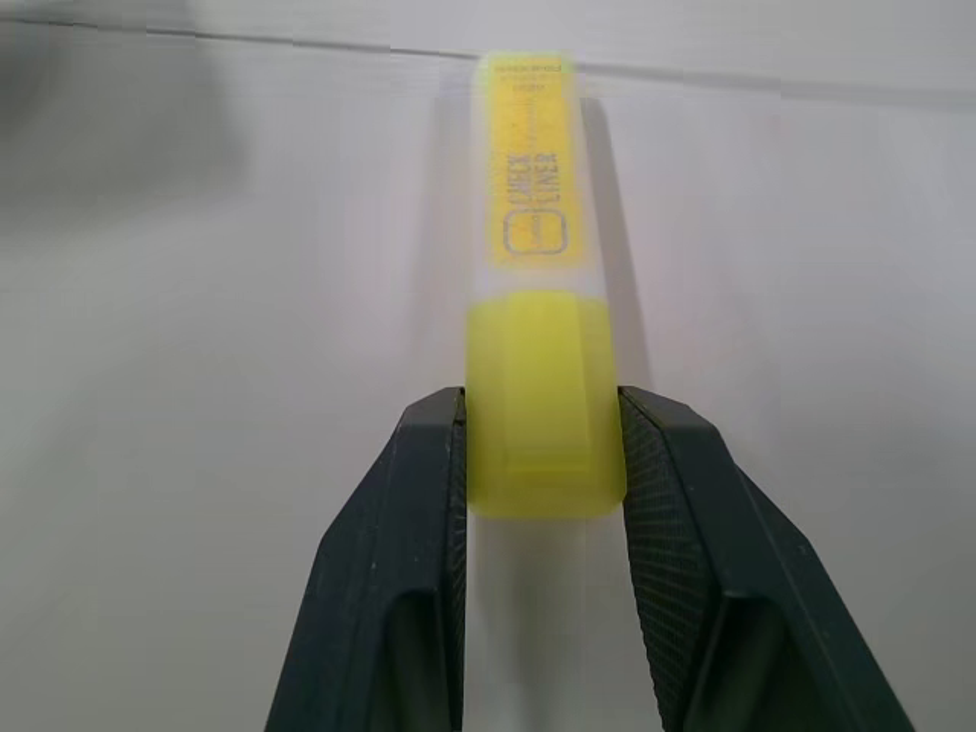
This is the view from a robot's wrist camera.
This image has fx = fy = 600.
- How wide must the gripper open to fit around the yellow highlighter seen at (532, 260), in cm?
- The yellow highlighter seen at (532, 260): about 2.2 centimetres.
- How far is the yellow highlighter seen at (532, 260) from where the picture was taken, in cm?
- I'd estimate 10.2 centimetres.
